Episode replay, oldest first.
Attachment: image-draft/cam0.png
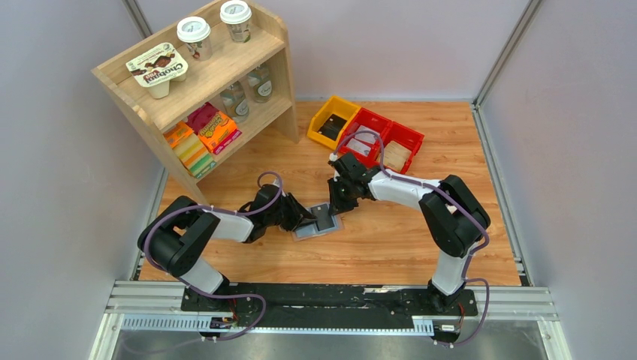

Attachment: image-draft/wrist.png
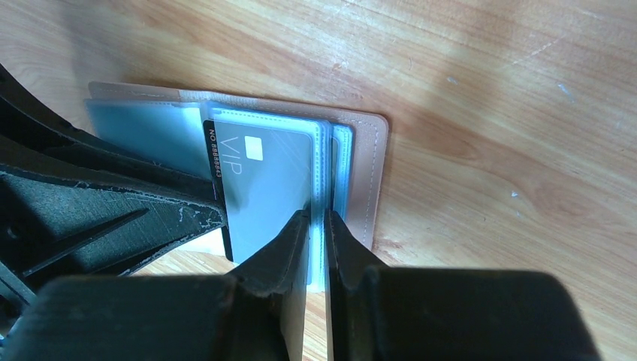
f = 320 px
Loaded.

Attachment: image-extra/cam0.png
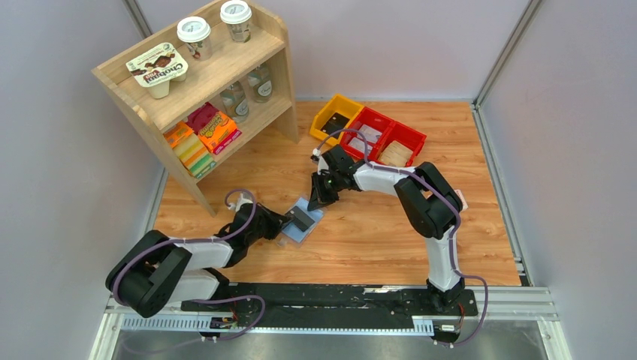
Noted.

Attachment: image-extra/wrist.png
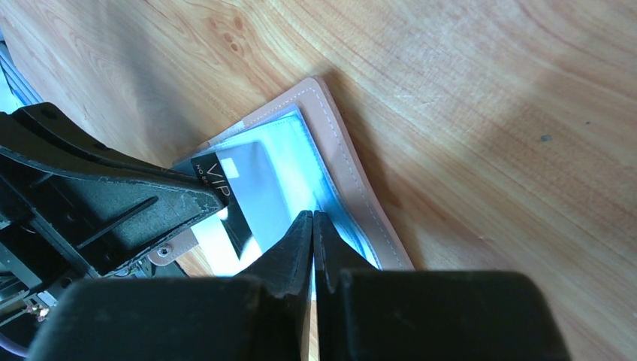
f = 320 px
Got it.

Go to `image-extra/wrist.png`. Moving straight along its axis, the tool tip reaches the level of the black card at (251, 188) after 2 cm.
